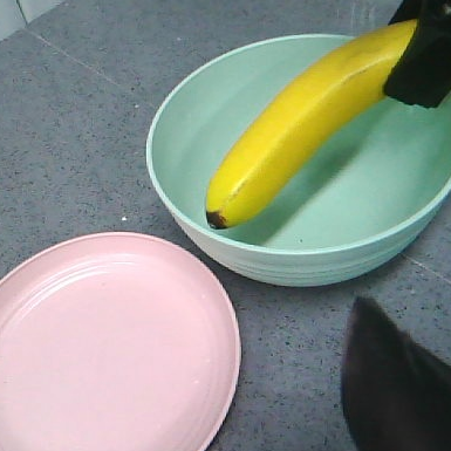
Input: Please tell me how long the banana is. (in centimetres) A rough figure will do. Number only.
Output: 16
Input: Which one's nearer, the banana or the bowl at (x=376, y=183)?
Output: banana
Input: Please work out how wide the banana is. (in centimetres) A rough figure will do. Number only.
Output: 4
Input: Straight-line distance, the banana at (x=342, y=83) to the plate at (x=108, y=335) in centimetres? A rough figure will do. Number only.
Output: 23
